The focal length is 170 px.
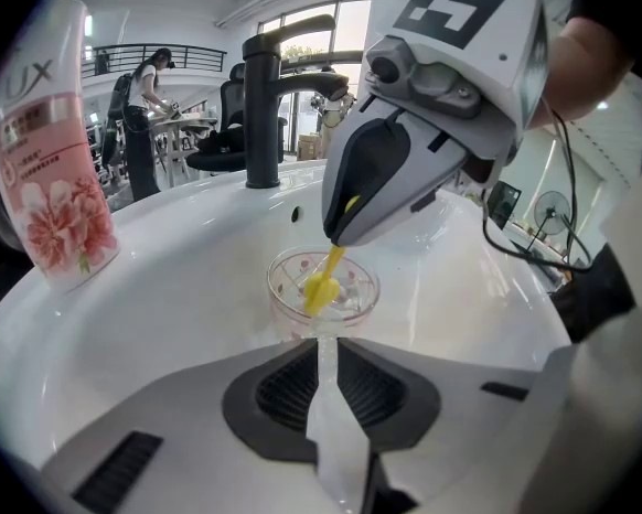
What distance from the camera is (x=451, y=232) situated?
25.5 cm

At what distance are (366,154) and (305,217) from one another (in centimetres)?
12.3

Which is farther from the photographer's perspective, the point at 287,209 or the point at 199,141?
the point at 199,141

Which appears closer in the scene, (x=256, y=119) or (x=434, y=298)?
(x=256, y=119)

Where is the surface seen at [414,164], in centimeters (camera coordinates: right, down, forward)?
(5.1, -5.0, 7.6)

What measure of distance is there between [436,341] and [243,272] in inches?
9.19

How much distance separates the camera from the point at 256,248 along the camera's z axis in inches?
5.96

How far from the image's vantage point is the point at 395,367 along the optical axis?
61 mm

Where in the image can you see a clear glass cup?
(287, 309)

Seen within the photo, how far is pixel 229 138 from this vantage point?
82.3cm

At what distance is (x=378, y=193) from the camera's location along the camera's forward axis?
0.303 feet

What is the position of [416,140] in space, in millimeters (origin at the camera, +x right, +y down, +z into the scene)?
(53, -65, 72)

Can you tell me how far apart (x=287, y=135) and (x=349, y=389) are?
191.09 inches

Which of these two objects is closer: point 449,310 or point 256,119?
point 256,119

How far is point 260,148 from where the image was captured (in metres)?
0.162

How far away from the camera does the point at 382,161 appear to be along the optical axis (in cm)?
10.4

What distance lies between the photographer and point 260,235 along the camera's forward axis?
155 millimetres

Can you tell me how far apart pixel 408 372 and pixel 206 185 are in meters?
0.251
